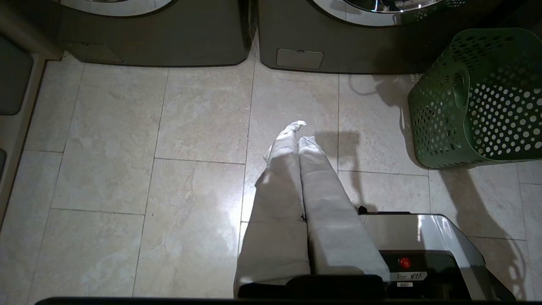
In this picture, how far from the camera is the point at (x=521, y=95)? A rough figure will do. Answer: Roughly 33 in.
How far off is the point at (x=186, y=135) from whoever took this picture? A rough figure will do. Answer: The point at (x=186, y=135) sits about 41 in away.
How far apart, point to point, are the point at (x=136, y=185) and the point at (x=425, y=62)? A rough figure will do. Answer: About 46 in.
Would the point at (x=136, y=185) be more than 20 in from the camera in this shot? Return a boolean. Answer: True
